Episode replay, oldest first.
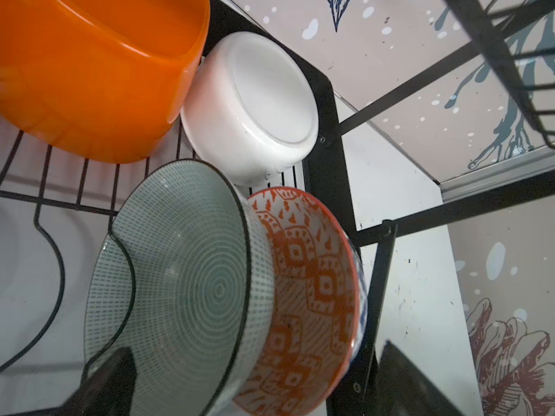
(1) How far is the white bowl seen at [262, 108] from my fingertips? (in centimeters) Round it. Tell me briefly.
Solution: roughly 15 cm
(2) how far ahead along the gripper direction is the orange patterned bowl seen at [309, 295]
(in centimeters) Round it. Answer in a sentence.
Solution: I'd say 6 cm.
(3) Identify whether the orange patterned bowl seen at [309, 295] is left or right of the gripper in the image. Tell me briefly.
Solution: Right for the orange patterned bowl seen at [309, 295].
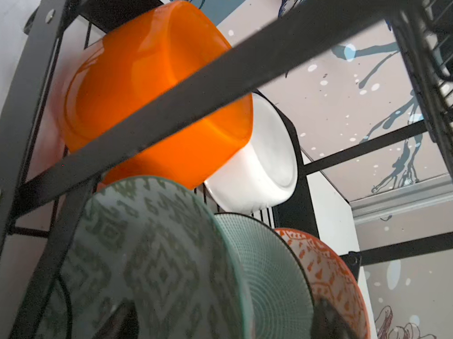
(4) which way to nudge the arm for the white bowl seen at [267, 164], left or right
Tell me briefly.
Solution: Right!
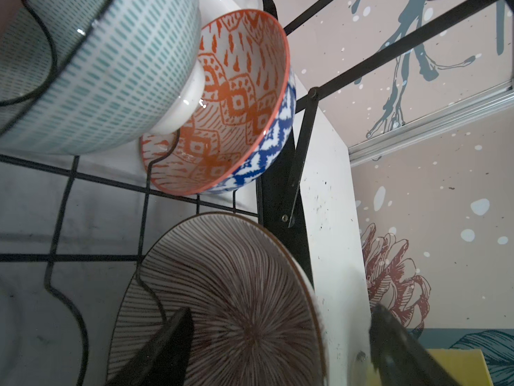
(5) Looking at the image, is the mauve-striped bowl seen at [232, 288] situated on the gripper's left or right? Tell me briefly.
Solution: Should be left.
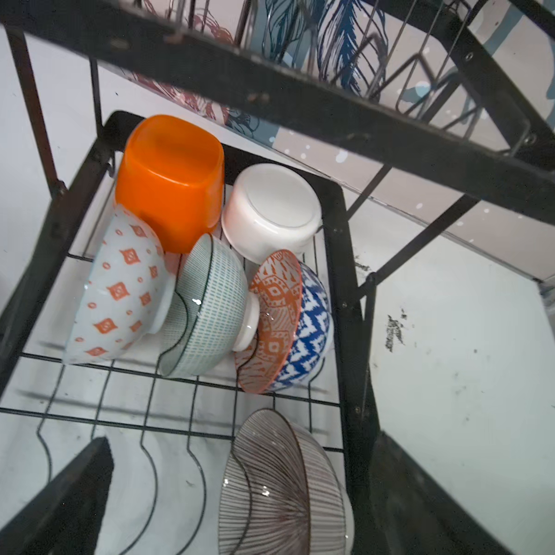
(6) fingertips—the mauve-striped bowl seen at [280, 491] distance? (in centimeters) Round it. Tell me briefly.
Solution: 18 cm away.
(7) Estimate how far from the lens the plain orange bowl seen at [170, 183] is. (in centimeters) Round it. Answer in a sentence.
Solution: It's 27 cm away.
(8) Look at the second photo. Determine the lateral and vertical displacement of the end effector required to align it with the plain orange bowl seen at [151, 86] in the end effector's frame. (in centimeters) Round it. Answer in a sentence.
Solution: The move is 4 cm to the left and 4 cm up.
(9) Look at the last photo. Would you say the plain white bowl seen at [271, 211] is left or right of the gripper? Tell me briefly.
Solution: Right, that's it.
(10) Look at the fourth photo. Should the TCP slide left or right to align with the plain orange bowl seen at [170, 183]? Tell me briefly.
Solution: Left, as far as I can tell.
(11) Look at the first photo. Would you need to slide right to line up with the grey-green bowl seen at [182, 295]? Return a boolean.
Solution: False
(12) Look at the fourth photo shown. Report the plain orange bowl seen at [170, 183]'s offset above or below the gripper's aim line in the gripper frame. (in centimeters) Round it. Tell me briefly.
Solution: Approximately 3 cm up.
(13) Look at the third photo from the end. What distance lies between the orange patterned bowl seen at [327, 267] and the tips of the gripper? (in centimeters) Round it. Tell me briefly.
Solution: approx 15 cm
